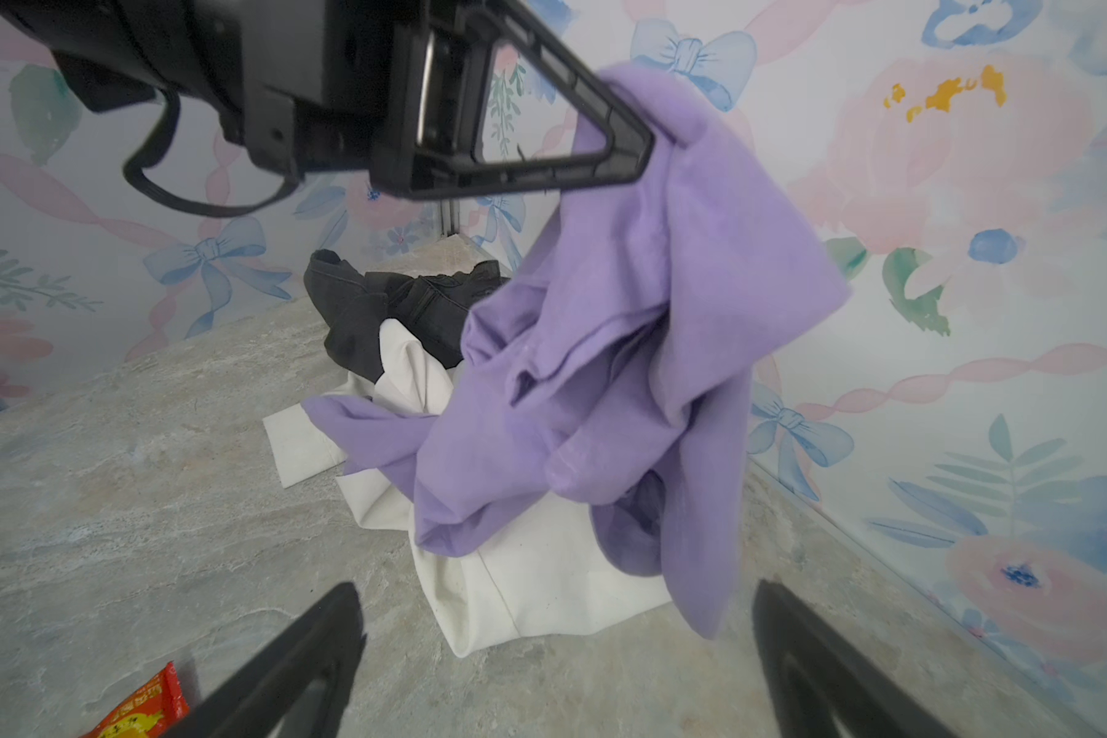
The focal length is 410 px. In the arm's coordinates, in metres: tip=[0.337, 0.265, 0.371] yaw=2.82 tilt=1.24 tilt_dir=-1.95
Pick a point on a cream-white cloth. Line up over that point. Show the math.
Cream-white cloth: pixel (481, 601)
Going straight down, the gripper lands: below the image
Error right in the image ≈ -0.019 m
Error up in the image ≈ 0.082 m
Image right, in the arm's axes = (cos(yaw), sin(yaw)) = (cos(2.82), sin(2.82)) = (-0.949, 0.316)
Image up, in the arm's axes = (-sin(yaw), cos(yaw)) = (-0.316, -0.949)
Move = error right * image right + error up * image up = -0.019 * (-0.949, 0.316) + 0.082 * (-0.316, -0.949) = (-0.008, -0.084) m
Target = tip + move = (0.337, 0.265) + (-0.008, -0.084) = (0.329, 0.181) m
Length of the move = sqrt((-0.008)^2 + (-0.084)^2) = 0.084 m
Lined up to begin with (within 0.02 m)? 0.084 >= 0.02, so no
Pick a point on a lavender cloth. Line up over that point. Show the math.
Lavender cloth: pixel (678, 272)
Going straight down, the gripper lands: below the image
Error right in the image ≈ 0.030 m
Error up in the image ≈ 0.073 m
Image right, in the arm's axes = (cos(yaw), sin(yaw)) = (cos(2.82), sin(2.82)) = (-0.949, 0.316)
Image up, in the arm's axes = (-sin(yaw), cos(yaw)) = (-0.316, -0.949)
Move = error right * image right + error up * image up = 0.030 * (-0.949, 0.316) + 0.073 * (-0.316, -0.949) = (-0.052, -0.060) m
Target = tip + move = (0.337, 0.265) + (-0.052, -0.060) = (0.285, 0.205) m
Length of the move = sqrt((-0.052)^2 + (-0.060)^2) = 0.079 m
Lined up to begin with (within 0.02 m)? 0.079 >= 0.02, so no
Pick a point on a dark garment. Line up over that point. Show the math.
Dark garment: pixel (354, 298)
Going straight down, the gripper lands: below the image
Error right in the image ≈ -0.192 m
Error up in the image ≈ 0.345 m
Image right, in the arm's axes = (cos(yaw), sin(yaw)) = (cos(2.82), sin(2.82)) = (-0.949, 0.316)
Image up, in the arm's axes = (-sin(yaw), cos(yaw)) = (-0.316, -0.949)
Move = error right * image right + error up * image up = -0.192 * (-0.949, 0.316) + 0.345 * (-0.316, -0.949) = (0.073, -0.388) m
Target = tip + move = (0.337, 0.265) + (0.073, -0.388) = (0.410, -0.123) m
Length of the move = sqrt(0.073^2 + (-0.388)^2) = 0.395 m
Lined up to begin with (within 0.02 m)? 0.395 >= 0.02, so no
